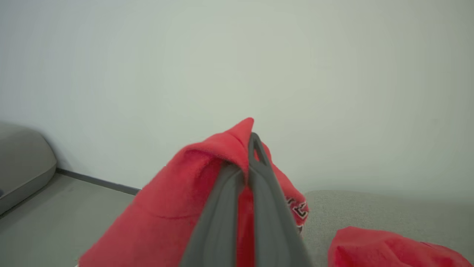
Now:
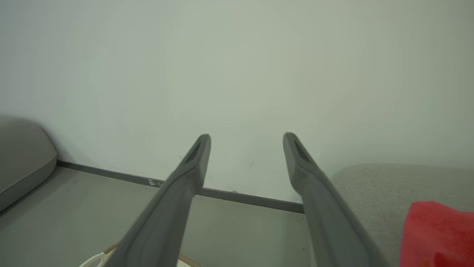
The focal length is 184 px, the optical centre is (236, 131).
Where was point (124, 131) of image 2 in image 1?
[120, 145]
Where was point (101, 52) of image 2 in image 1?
[103, 76]
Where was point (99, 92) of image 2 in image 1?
[99, 109]
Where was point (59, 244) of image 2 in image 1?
[51, 248]
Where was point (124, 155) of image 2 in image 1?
[118, 167]
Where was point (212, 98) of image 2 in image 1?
[198, 122]
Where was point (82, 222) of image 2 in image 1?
[74, 229]
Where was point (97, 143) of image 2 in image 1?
[95, 154]
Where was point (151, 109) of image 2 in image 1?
[145, 127]
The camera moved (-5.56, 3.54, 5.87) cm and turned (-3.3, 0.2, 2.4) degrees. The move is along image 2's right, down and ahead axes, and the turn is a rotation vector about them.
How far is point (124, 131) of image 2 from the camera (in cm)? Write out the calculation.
Match in image 1: (120, 145)
Lens distortion: small
With the camera's turn undone = (120, 145) rotated by (3.3, -0.2, -2.4) degrees = (120, 139)
Shift in y = 139 - 131 = 8 px, too small to triangulate
Estimated depth ≈ 70.0 cm
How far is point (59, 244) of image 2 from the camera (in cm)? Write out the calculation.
Match in image 1: (51, 248)
Lens distortion: too large to triangulate
Estimated depth ≈ 60.0 cm
